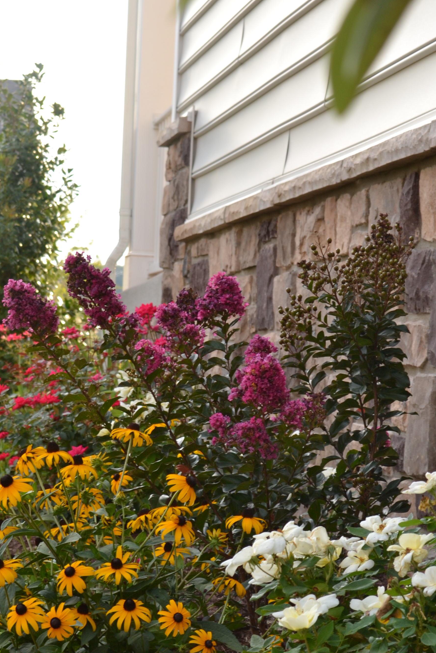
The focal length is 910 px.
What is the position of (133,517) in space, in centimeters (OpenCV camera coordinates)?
(-24, 54, 253)

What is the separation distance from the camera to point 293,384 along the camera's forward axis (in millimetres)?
3605

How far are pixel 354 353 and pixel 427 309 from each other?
47 cm

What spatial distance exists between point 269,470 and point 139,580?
47cm

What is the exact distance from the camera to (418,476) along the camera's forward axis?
278 centimetres

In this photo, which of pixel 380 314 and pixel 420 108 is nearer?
pixel 380 314

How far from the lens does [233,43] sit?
179 inches

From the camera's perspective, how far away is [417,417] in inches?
110

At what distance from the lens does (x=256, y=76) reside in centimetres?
423

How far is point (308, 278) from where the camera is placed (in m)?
2.61

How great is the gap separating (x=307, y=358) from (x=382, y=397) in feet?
0.79

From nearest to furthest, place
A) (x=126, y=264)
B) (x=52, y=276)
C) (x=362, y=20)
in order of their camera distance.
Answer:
1. (x=362, y=20)
2. (x=126, y=264)
3. (x=52, y=276)

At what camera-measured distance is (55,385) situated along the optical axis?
15.4ft

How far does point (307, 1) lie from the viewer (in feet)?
12.0

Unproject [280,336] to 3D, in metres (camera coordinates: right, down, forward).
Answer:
(0.20, 0.03, 2.97)

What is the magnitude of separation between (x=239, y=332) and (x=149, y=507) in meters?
1.70

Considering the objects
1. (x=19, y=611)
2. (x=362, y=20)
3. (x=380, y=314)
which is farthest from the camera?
(x=380, y=314)

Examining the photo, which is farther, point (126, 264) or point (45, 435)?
point (126, 264)

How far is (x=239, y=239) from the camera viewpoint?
4.25 meters

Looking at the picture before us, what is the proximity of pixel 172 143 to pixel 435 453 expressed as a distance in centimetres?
322

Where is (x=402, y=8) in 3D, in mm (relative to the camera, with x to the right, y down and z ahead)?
(65, -112, 330)

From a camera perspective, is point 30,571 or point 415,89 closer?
point 30,571

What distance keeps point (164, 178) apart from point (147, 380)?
3482 millimetres
